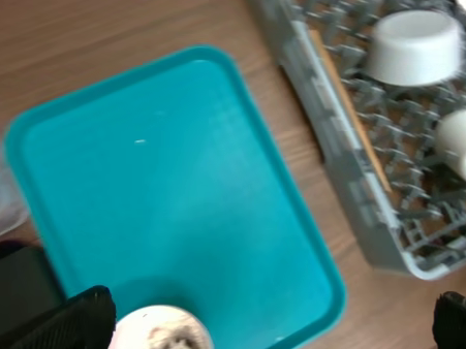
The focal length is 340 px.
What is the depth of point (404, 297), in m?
0.467
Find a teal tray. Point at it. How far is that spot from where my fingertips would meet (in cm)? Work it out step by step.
Where the fingertips would meet: at (272, 304), depth ≈ 9.5 cm
Teal tray: at (173, 217), depth ≈ 43.0 cm
Forward = object depth - fingertip depth = 43.0 - 9.5 = 33.5 cm
Right of the fingertips ≈ -13.1 cm
Down from the fingertips ≈ 0.7 cm
Distance = sqrt(forward^2 + right^2 + down^2) = sqrt(33.5^2 + (-13.1)^2 + 0.7^2) = 36.0 cm
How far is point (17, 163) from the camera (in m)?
0.402
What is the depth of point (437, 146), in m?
0.441
